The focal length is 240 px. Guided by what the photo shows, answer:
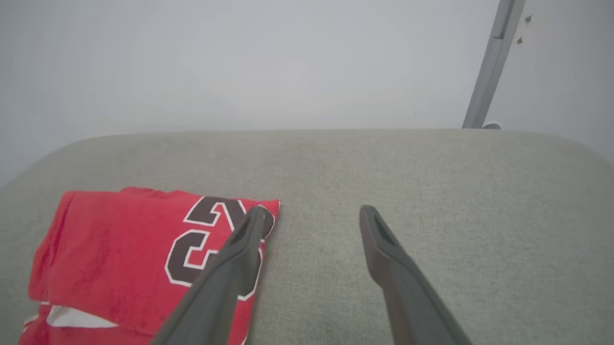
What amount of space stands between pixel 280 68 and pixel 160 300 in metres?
0.487

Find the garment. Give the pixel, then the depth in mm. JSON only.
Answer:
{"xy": [110, 249], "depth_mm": 206}

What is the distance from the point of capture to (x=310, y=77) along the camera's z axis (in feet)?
1.748

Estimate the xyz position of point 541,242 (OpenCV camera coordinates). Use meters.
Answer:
(0.211, 0.062, 0.202)

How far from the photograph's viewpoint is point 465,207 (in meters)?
0.241

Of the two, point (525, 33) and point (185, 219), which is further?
point (525, 33)

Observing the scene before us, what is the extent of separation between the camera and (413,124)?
1.829 feet

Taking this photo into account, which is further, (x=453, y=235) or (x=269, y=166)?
(x=269, y=166)

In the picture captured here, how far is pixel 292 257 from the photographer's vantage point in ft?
0.734

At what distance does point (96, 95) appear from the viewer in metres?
0.652

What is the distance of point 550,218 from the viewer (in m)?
0.220

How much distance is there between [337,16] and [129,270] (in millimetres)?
503

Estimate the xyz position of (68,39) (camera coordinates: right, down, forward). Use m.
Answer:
(-0.596, -0.338, 0.557)

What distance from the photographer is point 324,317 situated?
18.3 cm

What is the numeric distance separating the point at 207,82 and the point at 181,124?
17.1cm

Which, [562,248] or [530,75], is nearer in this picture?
[562,248]

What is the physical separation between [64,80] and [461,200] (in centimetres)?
96.2

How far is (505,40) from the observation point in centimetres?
44.0
